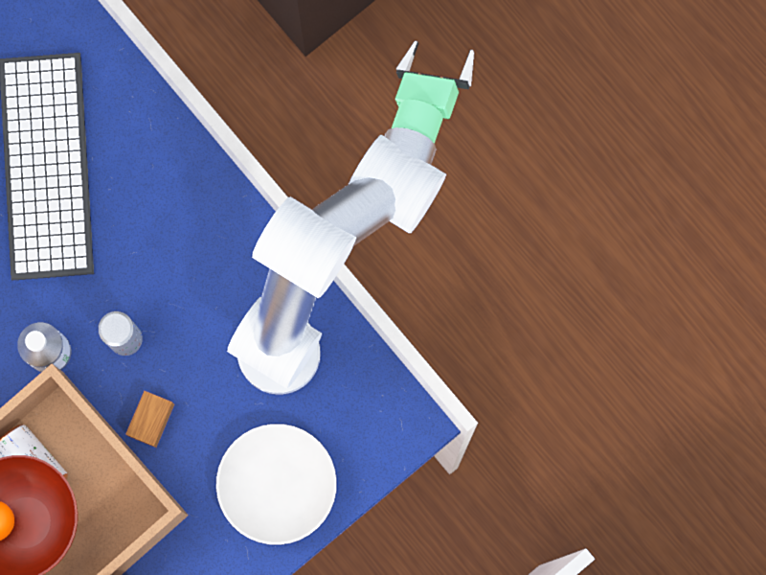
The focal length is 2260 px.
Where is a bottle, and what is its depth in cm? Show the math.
Pixel: (43, 347)
Edge pixels: (32, 365), (57, 330)
Apparent span = √((57 − 32)² + (365 − 330)²) = 43 px
Actual span ≈ 6.5 cm
Depth = focal length × actual span ÷ apparent span = 2260 × 6.5 ÷ 43 = 341.6 cm
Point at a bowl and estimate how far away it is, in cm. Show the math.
Pixel: (276, 484)
Edge pixels: (216, 484), (335, 484)
Apparent span = 335 − 216 = 119 px
Actual span ≈ 18.3 cm
Depth = focal length × actual span ÷ apparent span = 2260 × 18.3 ÷ 119 = 347.5 cm
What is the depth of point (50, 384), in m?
3.476
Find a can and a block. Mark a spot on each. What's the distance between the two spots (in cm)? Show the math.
Can: pixel (120, 333), depth ≈ 342.0 cm
Block: pixel (149, 419), depth ≈ 349.8 cm
Offset across the image ≈ 13.9 cm
Depth offset = 349.8 − 342.0 = 7.8 cm
Total distance = √(offset across the image² + depth offset²) = √(13.9² + 7.8²) = 15.9 cm
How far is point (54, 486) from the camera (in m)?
3.427
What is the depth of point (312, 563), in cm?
442.8
